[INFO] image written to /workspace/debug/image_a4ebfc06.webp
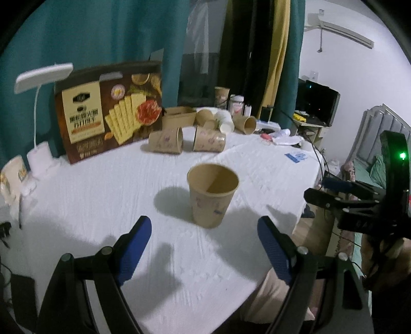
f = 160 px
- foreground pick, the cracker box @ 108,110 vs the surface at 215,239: The surface at 215,239.
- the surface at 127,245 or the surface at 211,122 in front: The surface at 127,245.
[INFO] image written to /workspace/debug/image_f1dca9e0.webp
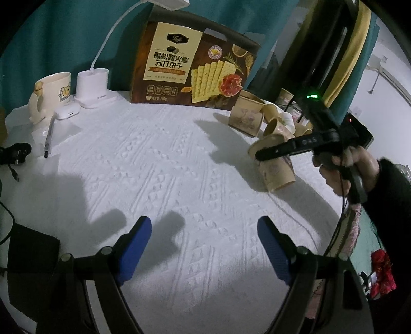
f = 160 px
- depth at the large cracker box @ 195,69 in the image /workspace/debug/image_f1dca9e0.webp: 34.0 centimeters.
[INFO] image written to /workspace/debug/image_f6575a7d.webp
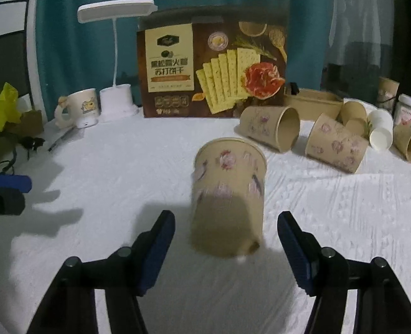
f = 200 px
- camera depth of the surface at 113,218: 19.2 centimeters.
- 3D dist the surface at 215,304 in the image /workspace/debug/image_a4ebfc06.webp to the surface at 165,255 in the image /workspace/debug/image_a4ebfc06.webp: 9.9 centimeters.
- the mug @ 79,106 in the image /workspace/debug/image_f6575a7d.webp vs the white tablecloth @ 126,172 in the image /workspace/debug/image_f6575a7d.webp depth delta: 16.7 centimeters.
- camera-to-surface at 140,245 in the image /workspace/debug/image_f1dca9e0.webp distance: 9.2 centimeters.
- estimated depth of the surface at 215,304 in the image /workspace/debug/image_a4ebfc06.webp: 14.9 centimeters.
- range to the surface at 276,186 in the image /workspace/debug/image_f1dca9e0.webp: 24.2 centimeters.
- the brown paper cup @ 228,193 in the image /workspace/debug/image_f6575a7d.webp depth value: 13.1 centimeters.
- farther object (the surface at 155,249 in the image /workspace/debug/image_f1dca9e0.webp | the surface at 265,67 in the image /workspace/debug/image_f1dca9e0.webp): The surface at 265,67 in the image /workspace/debug/image_f1dca9e0.webp.
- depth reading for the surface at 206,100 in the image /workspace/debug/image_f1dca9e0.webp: 43.3 centimeters.
